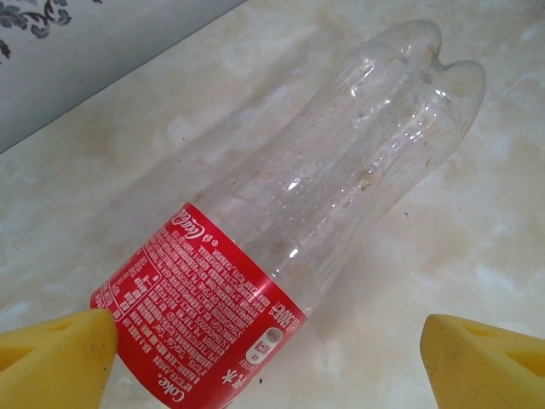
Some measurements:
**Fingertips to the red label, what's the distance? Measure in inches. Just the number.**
0.7

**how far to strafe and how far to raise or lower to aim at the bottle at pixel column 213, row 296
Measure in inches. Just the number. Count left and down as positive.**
(+0.6, -0.3)

